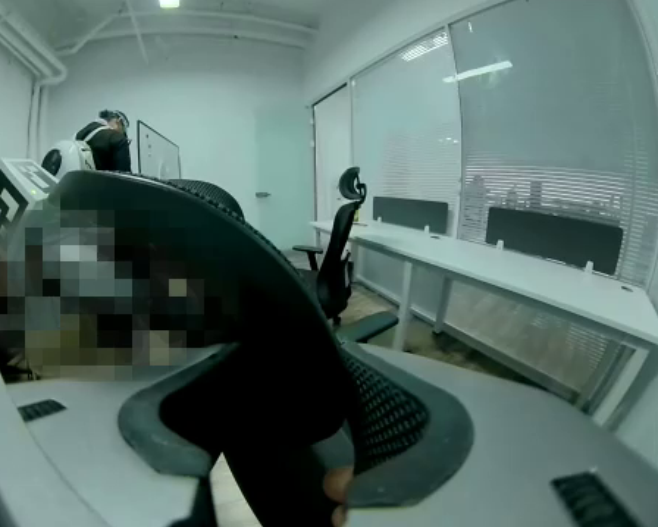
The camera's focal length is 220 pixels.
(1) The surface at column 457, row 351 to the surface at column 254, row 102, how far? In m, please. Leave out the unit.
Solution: 3.73
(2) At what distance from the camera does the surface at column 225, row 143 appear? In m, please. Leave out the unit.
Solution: 2.56
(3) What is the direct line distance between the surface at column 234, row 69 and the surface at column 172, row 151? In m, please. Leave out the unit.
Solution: 1.58
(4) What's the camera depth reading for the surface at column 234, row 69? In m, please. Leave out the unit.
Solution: 2.25
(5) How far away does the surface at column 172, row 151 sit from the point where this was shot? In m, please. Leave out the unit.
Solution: 2.01
